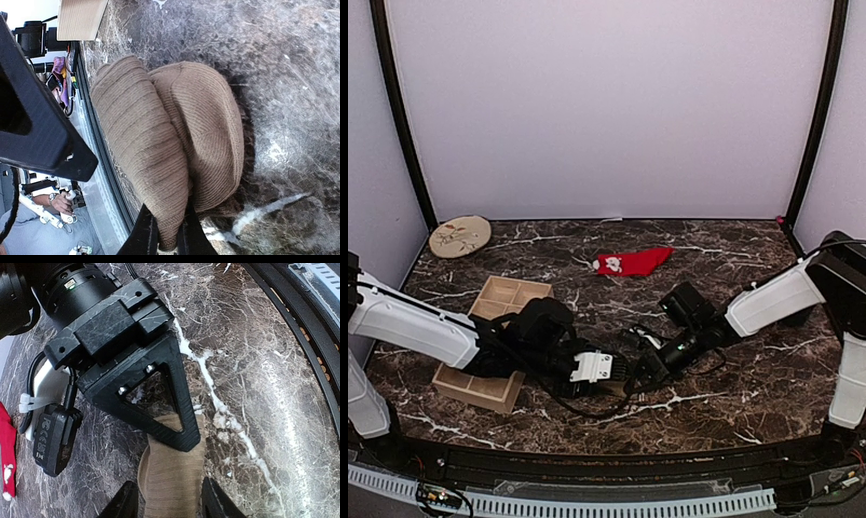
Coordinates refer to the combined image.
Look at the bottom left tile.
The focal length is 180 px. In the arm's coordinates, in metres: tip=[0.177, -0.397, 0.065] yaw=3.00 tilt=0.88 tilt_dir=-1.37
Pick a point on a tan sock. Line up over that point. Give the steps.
Tan sock: pixel (170, 475)
Going straight down, the gripper lands at: (184, 481)
Offset right in the image ≈ -0.009 m
Offset up in the image ≈ 0.005 m
Image right, in the arm's axes = (cos(yaw), sin(yaw)) = (cos(3.00), sin(3.00)) = (-0.990, 0.141)
Image up, in the arm's axes = (-sin(yaw), cos(yaw)) = (-0.141, -0.990)
Move = offset right × image right + offset up × image up = -0.009 × (-0.990, 0.141) + 0.005 × (-0.141, -0.990) = (0.008, -0.006) m
Target = tip + move = (0.177, -0.397) + (0.008, -0.006) = (0.185, -0.403) m
Length of the move = √(0.008² + (-0.006)²) = 0.010 m
Lined up before moving (within 0.02 m)? 0.010 < 0.02, so yes
